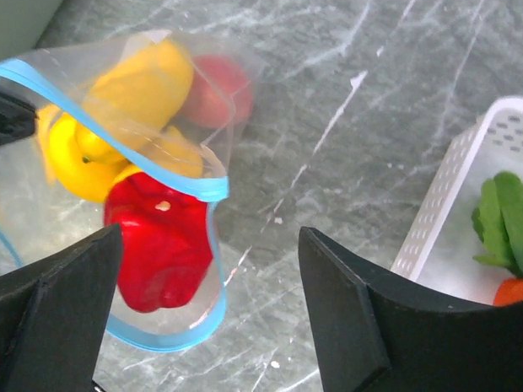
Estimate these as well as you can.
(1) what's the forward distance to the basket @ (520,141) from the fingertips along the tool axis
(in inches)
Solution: 5.7 in
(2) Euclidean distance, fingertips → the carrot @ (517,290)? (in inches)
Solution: 11.7 in
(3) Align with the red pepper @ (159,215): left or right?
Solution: left
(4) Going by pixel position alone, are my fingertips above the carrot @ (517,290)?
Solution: yes
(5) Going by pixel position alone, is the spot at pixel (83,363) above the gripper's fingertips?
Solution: no
